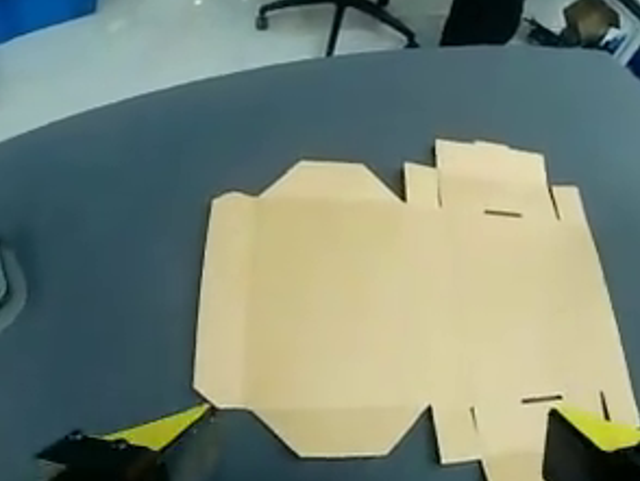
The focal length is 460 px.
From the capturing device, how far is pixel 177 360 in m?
0.333

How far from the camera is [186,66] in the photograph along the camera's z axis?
156.8cm

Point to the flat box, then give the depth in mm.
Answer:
(405,318), 375 mm

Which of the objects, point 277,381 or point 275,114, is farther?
point 275,114

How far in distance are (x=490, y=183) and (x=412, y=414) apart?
26.5cm

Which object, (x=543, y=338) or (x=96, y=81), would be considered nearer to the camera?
(x=543, y=338)

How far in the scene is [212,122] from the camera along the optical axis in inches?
18.15

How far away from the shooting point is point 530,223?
1.473 ft

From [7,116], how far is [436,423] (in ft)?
5.666

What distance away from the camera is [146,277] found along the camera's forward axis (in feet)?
1.196

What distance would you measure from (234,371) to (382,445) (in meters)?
0.125

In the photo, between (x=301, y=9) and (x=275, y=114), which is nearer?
(x=275, y=114)

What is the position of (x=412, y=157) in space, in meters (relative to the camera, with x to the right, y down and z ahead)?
(0.096, -0.088, 0.472)

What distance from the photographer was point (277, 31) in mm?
1735

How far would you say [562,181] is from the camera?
0.492 metres

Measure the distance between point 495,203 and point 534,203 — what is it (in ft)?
0.171

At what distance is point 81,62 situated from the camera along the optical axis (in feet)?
5.018

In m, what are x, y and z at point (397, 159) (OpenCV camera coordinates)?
(0.079, -0.084, 0.467)
